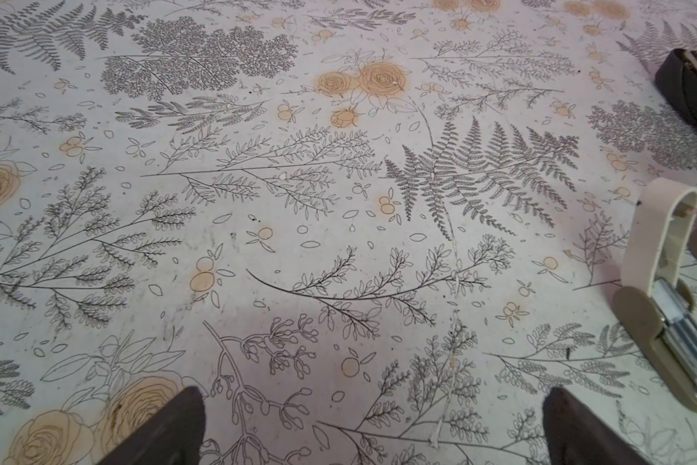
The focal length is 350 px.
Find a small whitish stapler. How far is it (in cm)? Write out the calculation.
Location: (654, 300)
Edge pixels: (643, 191), (689, 408)
Span in pixels = √((689 - 643)² + (408 - 191)²) = 222 px
Physical span ≈ 10.5 cm
Distance = focal length · physical span / span in pixels = 350 · 10.5 / 222 = 16.6 cm
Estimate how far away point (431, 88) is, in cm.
29.5
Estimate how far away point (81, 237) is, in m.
0.205
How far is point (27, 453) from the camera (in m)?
0.151
